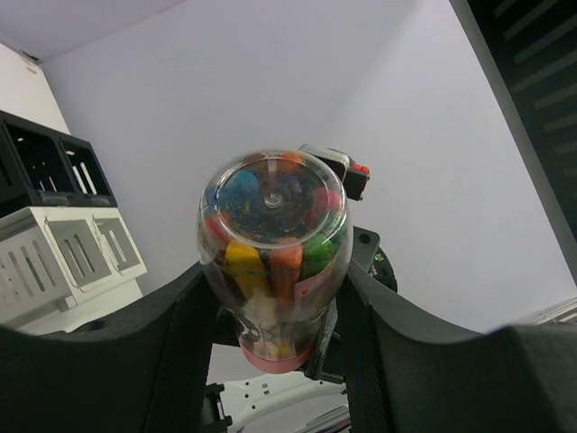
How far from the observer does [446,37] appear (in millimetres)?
827

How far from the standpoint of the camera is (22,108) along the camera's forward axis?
62.7 centimetres

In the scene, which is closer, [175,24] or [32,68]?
[32,68]

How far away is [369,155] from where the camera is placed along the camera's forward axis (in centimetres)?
82.0

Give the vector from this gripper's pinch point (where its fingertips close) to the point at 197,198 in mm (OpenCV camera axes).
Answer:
(-215, -74, 667)

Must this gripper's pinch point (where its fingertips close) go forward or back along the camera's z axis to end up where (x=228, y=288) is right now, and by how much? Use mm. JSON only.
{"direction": "back", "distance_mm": 41}

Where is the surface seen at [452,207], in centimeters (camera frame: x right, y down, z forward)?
(37.0, -2.6, 81.8)

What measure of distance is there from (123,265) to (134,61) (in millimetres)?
545

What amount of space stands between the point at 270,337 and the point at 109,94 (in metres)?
0.88

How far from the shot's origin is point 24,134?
1.288 ft

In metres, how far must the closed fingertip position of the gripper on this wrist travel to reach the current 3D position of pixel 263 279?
0.06

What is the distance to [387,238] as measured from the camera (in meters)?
0.81

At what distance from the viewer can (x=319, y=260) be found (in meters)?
0.09

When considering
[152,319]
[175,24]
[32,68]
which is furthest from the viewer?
[175,24]

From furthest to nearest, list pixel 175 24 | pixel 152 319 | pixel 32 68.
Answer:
pixel 175 24 → pixel 32 68 → pixel 152 319

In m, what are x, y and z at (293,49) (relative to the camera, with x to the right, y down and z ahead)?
(-0.002, -0.401, 0.824)

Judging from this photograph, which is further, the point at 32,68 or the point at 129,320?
the point at 32,68

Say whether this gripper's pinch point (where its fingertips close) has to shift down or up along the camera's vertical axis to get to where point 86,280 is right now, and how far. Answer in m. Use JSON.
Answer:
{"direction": "down", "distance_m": 0.050}

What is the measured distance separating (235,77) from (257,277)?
819mm

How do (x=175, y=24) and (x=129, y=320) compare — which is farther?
(x=175, y=24)

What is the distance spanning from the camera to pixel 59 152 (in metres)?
0.43

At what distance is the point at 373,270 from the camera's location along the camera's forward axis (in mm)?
316

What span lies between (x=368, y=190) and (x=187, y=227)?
427 mm

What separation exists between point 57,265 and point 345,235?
347mm

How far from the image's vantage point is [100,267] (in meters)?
0.42

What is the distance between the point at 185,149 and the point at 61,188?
40.9 cm

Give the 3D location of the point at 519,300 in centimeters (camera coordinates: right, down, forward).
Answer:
(53.2, 19.2, 82.0)
